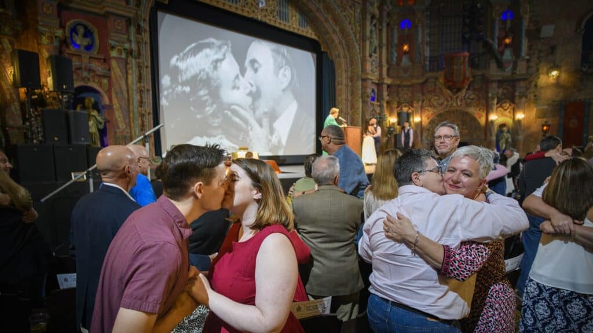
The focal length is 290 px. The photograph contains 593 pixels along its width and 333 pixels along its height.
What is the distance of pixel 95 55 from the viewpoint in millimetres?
6199

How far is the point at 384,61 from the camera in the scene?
13.7 m

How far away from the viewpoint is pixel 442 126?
272cm

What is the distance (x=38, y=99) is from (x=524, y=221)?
7414 millimetres

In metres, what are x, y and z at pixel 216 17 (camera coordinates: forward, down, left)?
(8.56, -4.46, 2.37)

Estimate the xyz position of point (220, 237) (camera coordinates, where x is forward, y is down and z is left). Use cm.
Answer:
(222, 55, 58)

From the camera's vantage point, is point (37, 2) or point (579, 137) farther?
point (579, 137)

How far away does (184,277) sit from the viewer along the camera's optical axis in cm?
101

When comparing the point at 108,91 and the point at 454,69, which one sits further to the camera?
the point at 454,69

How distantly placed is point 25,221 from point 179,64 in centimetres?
629

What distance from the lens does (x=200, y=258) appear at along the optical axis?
5.86 ft

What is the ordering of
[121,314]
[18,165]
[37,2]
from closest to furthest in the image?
[121,314] → [18,165] → [37,2]

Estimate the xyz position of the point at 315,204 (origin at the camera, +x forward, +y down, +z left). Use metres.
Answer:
(2.12, 0.28, -0.14)

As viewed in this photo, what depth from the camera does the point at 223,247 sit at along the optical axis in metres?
1.35

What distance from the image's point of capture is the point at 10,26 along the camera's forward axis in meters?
5.29

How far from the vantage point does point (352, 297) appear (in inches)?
89.4

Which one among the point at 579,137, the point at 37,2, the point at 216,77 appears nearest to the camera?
the point at 37,2

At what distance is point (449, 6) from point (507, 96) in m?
5.67

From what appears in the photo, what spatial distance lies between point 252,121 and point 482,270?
8494 millimetres

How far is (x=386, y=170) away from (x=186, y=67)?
711cm

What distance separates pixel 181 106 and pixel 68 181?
11.6 ft

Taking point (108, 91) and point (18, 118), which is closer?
point (18, 118)

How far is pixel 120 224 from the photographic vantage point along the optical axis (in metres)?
1.70
